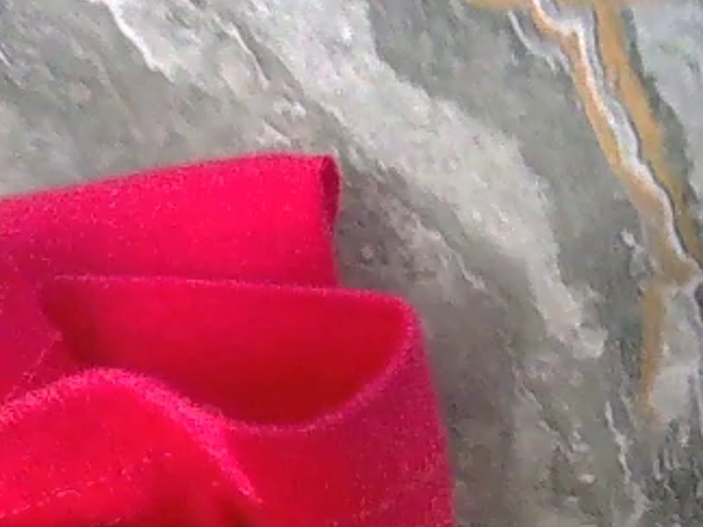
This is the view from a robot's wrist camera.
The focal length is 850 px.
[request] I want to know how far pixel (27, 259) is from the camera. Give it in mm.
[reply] Approx. 98 millimetres.
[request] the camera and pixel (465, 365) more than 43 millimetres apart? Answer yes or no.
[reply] Yes.
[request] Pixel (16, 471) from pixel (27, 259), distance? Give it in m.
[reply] Approx. 0.025 metres.
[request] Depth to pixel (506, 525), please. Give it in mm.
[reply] Approx. 97 millimetres.
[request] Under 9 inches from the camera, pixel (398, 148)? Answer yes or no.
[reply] Yes.
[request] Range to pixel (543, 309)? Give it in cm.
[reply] Approx. 9.7 centimetres.
